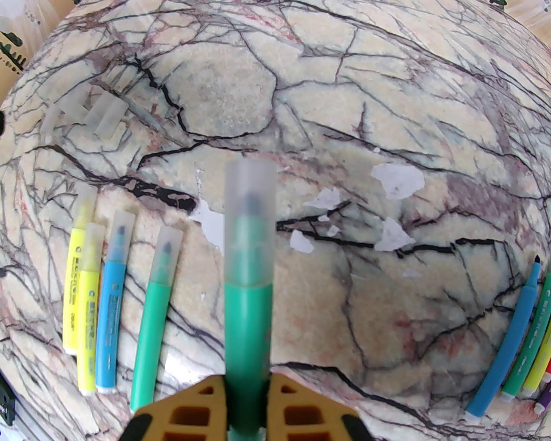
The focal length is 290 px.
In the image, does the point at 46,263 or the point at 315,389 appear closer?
the point at 315,389

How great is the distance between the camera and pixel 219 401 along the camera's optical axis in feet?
0.219

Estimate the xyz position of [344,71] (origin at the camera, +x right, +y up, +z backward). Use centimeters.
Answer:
(7.3, 11.4, -18.6)

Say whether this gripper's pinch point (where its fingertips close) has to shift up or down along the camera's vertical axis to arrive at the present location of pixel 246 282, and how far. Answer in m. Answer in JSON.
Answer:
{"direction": "up", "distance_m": 0.033}

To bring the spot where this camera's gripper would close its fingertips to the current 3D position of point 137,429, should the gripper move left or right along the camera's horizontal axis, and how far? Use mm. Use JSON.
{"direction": "left", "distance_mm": 27}

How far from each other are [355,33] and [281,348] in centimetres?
24.9

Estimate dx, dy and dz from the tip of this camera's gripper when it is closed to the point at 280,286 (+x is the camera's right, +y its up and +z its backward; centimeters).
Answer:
(1.6, 1.3, -7.3)

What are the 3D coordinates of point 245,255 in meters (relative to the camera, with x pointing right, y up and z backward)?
(-0.001, -0.009, -0.079)

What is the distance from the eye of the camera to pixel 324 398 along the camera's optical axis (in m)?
0.068

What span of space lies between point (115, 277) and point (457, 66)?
0.321m

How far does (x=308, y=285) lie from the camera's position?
159 mm

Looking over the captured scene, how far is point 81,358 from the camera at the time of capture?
16.5 centimetres

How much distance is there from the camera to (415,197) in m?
0.156

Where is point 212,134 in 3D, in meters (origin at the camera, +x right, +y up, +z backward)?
(-0.025, 0.062, -0.196)

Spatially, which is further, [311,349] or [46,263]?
[46,263]

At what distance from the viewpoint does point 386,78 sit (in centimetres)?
17.8

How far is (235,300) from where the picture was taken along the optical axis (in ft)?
0.261

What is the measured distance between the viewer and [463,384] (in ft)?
0.391

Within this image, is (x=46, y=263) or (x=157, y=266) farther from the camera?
(x=46, y=263)

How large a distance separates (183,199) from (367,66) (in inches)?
6.75

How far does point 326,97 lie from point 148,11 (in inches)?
10.33

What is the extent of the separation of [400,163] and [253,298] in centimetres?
14.0

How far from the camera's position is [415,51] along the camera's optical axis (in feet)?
0.584

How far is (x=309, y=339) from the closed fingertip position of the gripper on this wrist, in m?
0.072

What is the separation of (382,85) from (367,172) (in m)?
0.075
